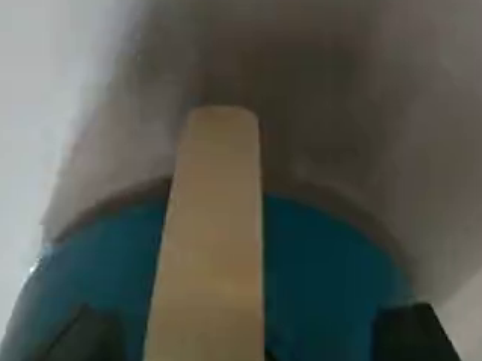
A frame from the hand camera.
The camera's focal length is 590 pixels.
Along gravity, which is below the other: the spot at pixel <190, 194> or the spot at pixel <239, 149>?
spot at pixel <239, 149>

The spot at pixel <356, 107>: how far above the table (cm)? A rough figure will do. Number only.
0

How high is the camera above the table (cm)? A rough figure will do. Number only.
23

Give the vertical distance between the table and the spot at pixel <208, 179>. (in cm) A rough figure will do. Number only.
6

